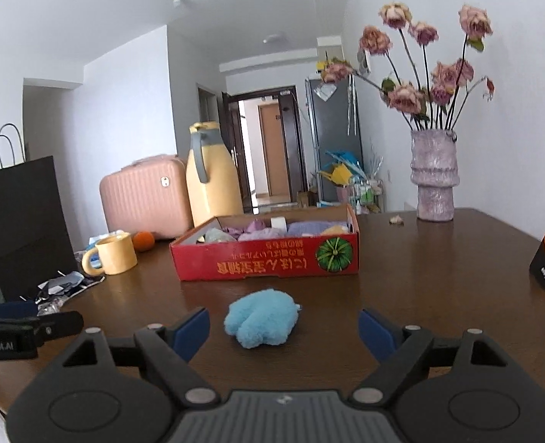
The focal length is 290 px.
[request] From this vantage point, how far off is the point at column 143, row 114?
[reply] around 2.81 m
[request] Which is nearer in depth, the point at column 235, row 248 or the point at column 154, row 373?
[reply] the point at column 154, row 373
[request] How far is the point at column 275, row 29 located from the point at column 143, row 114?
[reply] around 2.00 m
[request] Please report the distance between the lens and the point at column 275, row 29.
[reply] around 3.16 m
